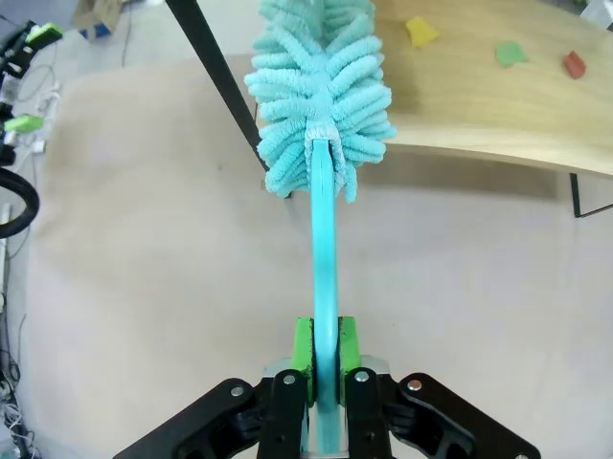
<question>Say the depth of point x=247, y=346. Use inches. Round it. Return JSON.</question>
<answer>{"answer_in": 15}</answer>
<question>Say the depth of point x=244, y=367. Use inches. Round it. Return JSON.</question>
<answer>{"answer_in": 15}</answer>
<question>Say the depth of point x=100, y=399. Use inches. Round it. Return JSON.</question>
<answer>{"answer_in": 15}</answer>
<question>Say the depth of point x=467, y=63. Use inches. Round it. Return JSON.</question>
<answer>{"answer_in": 9}</answer>
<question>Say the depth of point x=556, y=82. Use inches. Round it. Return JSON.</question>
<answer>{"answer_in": 9}</answer>
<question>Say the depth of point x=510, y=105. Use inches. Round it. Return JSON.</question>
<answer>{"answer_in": 9}</answer>
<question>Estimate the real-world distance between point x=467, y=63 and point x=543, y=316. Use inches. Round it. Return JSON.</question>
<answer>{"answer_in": 13}</answer>
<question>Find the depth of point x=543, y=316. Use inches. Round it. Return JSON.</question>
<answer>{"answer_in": 14}</answer>
